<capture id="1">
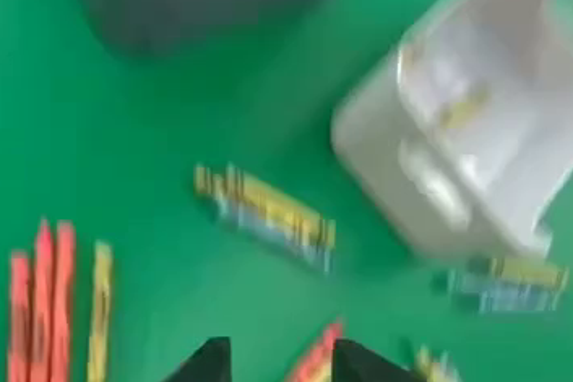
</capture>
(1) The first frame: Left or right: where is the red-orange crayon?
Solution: left
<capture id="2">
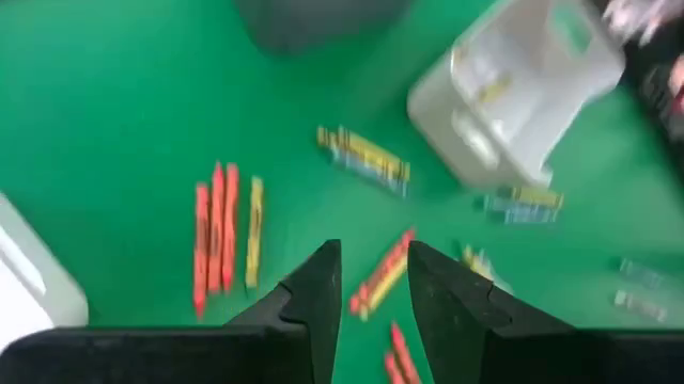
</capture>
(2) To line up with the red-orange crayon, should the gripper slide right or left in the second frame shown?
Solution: left
